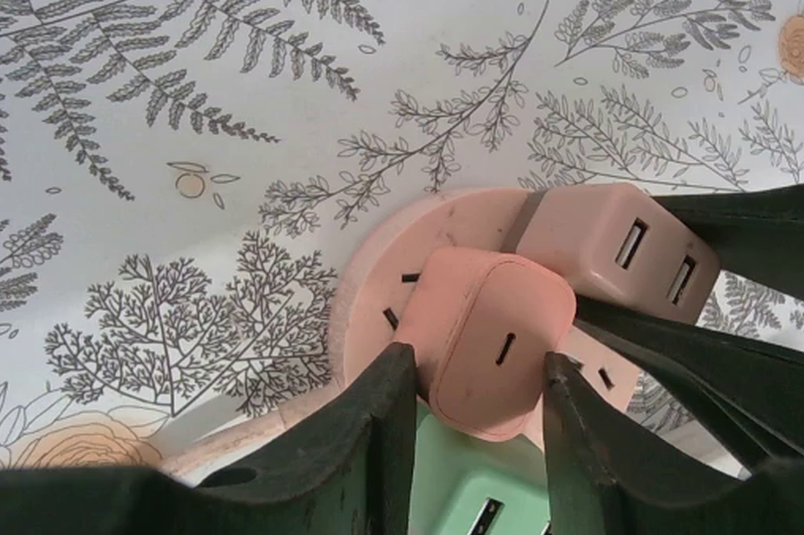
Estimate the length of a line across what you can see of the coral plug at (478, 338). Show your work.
Actual span: about 4.1 cm
Edges: (442, 419), (515, 255)
Apparent span = sqrt((515 - 442)^2 + (419 - 255)^2) = 180 px
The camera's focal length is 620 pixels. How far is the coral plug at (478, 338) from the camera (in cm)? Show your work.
Distance from the camera = focal length * actual span / apparent span = 620 * 4.1 / 180 = 14.1 cm
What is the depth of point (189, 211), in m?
0.178
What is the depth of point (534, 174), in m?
0.224
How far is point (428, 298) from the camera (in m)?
0.157
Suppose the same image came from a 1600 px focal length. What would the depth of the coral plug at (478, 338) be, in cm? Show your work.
Distance from the camera = focal length * actual span / apparent span = 1600 * 4.1 / 180 = 36.4 cm
